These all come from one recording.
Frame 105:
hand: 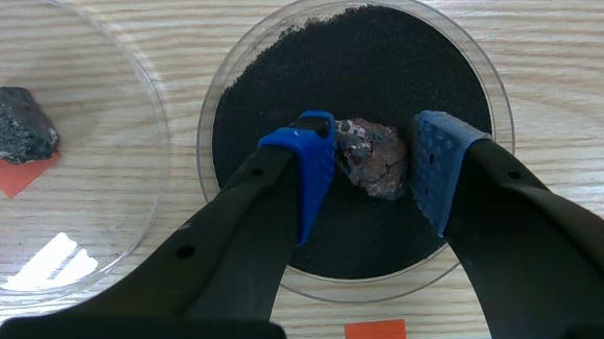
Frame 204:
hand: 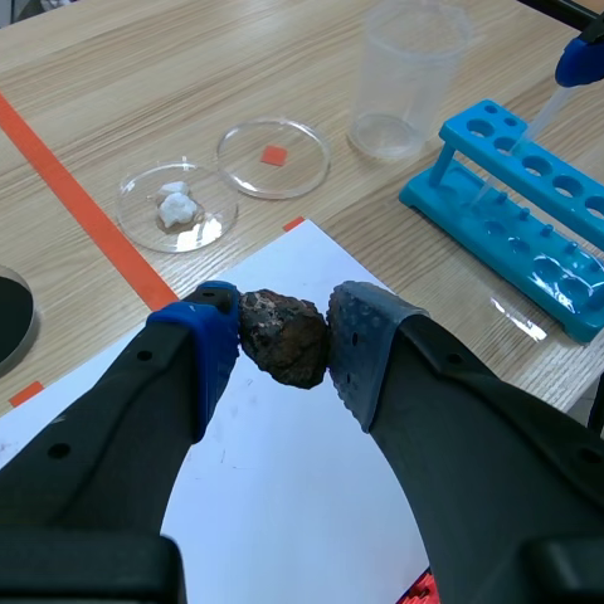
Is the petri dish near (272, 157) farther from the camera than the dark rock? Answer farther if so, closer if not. farther
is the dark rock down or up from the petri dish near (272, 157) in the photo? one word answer down
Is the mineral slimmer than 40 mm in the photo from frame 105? yes
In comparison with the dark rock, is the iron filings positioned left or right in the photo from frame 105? right
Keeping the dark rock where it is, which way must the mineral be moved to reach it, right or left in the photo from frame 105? left
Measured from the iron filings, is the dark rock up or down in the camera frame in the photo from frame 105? down
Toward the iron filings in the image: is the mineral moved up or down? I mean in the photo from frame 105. up
